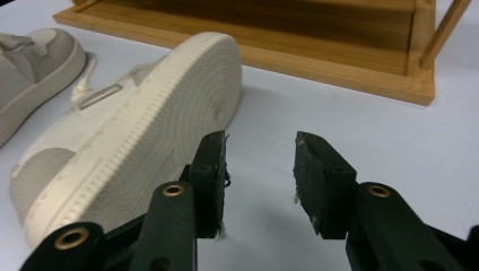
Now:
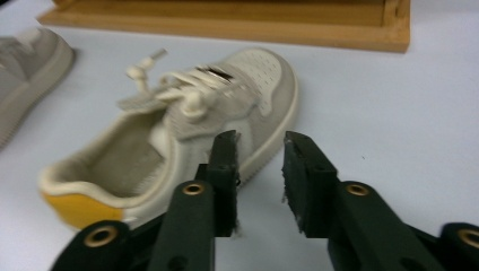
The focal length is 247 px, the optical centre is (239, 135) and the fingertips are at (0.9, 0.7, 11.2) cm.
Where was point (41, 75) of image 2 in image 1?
[50, 77]
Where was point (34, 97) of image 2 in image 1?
[41, 101]
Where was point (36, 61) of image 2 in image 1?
[48, 62]
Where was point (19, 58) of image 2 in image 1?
[31, 58]
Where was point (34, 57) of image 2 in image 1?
[46, 58]
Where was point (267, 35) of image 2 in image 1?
[288, 68]
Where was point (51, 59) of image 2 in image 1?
[63, 61]
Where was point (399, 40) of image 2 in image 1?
[423, 92]
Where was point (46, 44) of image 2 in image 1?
[61, 45]
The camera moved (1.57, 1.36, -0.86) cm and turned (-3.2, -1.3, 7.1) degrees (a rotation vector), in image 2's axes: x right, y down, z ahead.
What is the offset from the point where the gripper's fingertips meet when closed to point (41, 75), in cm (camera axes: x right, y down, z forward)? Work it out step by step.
Match in image 1: (50, 77)
Lens distortion: small
Corrected for the turn = (50, 77) rotated by (3.2, 1.3, -7.1) degrees = (50, 87)
Disparity in y = 87 - 75 = 12 px
Pixels from centre = 87 - 135 = -48 px
Depth = (focal length · move down - pixels from centre · move ahead) / disparity = (247 · 1.36 - (-48) · (-0.86)) / 12 = (335.92 - 41.28) / 12 = 294.64 / 12 = 24.6 cm
Right of the camera ≈ -20.0 cm
Down from the camera ≈ -6.1 cm
From the fingertips = (right, down, depth) - fingertips = (-20.0, -6.1, 24.6) - (0.9, 0.7, 11.2) = (-20.9, -6.8, 13.4) cm
Would closing now pinch that exact spot? no
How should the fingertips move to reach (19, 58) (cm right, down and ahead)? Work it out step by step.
Match in image 1: (31, 58)
Lens distortion: small
Corrected for the turn = (31, 58) rotated by (3.2, 1.3, -7.1) degrees = (28, 70)
Disparity in y = 70 - 58 = 12 px
Pixels from centre = 70 - 135 = -65 px
Depth = (focal length · move down - pixels from centre · move ahead) / disparity = (247 · 1.36 - (-65) · (-0.86)) / 12 = (335.92 - 55.9) / 12 = 280.02 / 12 = 23.3 cm
Right of the camera ≈ -20.9 cm
Down from the camera ≈ -7.4 cm
From the fingertips = (right, down, depth) - fingertips = (-20.9, -7.4, 23.3) - (0.9, 0.7, 11.2) = (-21.8, -8.1, 12.1) cm
Would closing now pinch that exact spot? no
